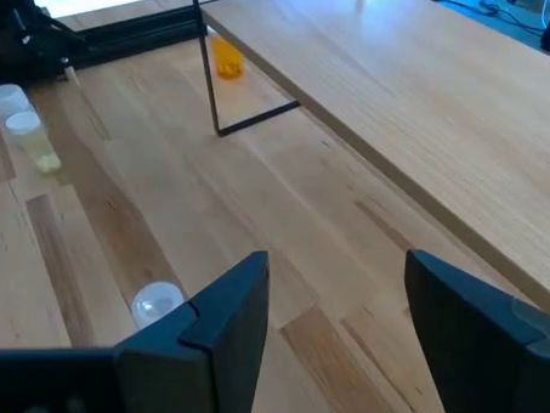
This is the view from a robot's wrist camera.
The white round cap seen at (159,296) would fall on which page of a book spread, right or left, if the image is printed as-is?
left
If the white round cap seen at (159,296) slid sideways at a constant speed, which way, right or left, would get it out of the photo sooner?
left
